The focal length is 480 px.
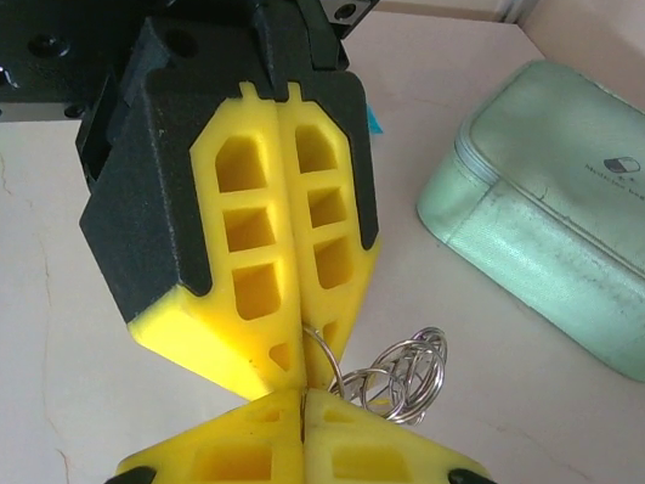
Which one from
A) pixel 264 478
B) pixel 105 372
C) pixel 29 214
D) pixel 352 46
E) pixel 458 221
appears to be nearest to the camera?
pixel 264 478

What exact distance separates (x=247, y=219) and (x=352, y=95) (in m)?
0.038

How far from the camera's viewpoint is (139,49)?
0.085 metres

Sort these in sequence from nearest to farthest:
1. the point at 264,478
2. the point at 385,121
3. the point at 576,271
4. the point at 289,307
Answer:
1. the point at 264,478
2. the point at 289,307
3. the point at 576,271
4. the point at 385,121

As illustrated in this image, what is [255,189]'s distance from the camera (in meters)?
0.090

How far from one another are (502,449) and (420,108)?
0.368 meters

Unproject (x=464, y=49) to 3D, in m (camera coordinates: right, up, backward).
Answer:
(0.195, 0.265, -0.667)

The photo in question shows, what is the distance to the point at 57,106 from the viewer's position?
10.3 centimetres

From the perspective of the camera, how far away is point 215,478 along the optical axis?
2.78 inches

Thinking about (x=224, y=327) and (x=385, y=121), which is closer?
(x=224, y=327)

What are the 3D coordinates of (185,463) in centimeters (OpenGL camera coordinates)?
(-1.9, -3.0, -6.4)

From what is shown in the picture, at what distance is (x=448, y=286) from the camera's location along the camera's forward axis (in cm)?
40.7

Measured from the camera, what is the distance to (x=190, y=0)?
86 mm

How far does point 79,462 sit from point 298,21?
268mm

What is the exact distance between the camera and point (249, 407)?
0.267 ft

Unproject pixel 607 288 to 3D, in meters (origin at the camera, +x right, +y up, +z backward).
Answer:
(0.209, -0.034, -0.360)

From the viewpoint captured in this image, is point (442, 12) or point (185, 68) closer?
point (185, 68)

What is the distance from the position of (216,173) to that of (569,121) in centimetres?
44.1

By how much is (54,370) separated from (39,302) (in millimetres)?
50

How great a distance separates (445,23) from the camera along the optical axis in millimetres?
699

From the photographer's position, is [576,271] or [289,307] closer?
[289,307]

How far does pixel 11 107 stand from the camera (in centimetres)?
9.7

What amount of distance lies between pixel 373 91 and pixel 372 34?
0.126m
